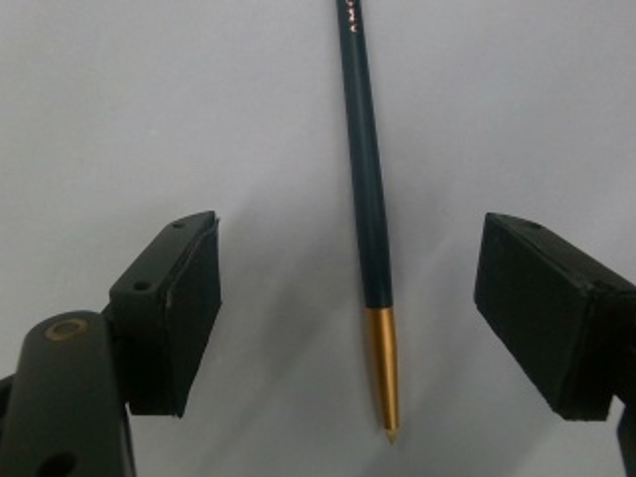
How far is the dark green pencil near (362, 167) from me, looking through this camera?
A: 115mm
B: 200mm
A
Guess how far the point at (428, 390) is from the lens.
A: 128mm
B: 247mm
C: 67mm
A
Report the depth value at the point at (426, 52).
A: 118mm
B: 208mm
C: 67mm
A
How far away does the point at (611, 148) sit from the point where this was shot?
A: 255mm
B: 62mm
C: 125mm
C
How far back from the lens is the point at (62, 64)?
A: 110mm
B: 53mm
A
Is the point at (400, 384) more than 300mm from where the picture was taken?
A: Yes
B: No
B
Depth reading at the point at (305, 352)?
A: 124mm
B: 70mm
A
